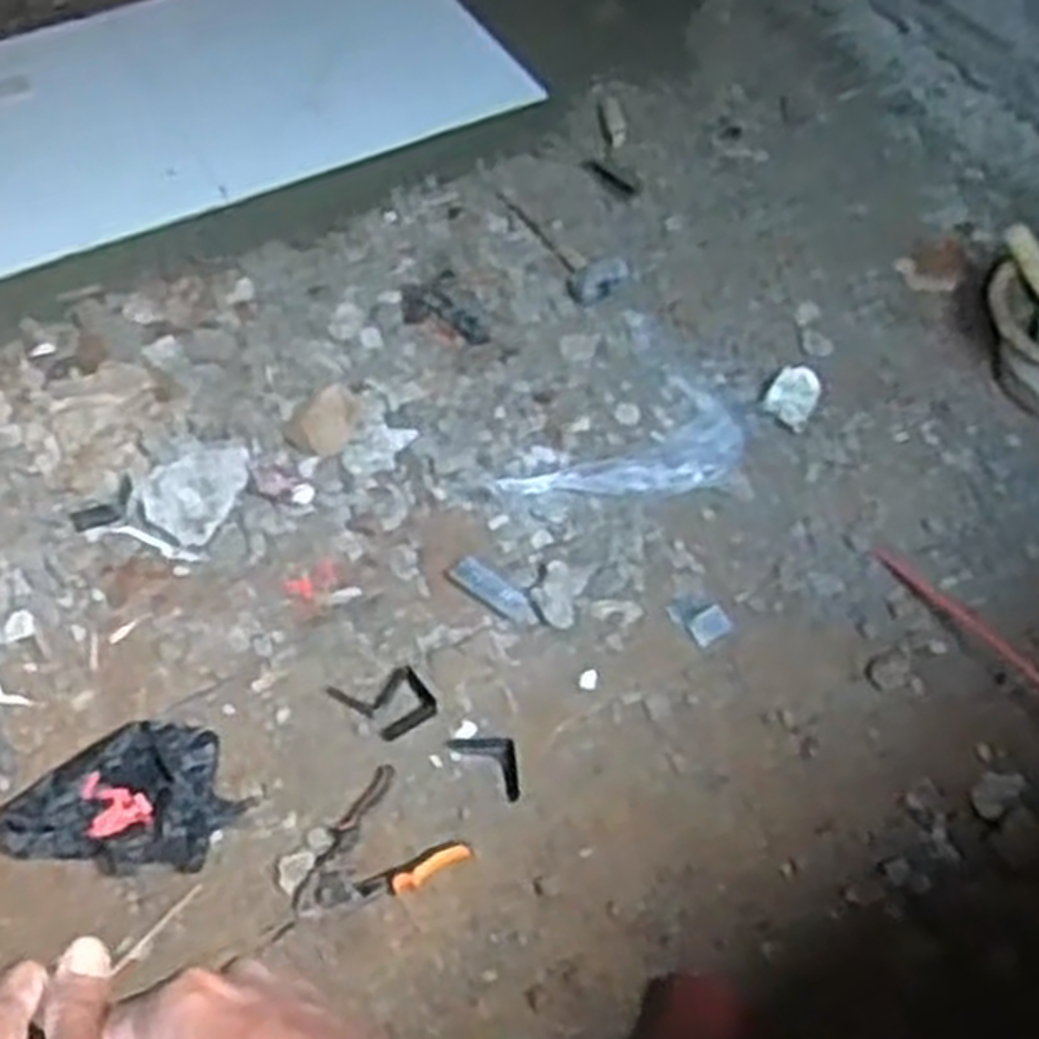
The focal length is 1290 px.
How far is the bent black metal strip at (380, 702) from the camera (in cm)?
160.7
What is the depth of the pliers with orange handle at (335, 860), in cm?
147.8
